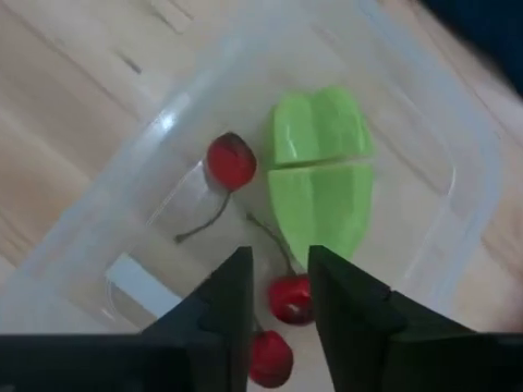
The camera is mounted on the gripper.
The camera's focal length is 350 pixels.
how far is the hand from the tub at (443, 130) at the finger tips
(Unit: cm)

Close to 15.5 cm.

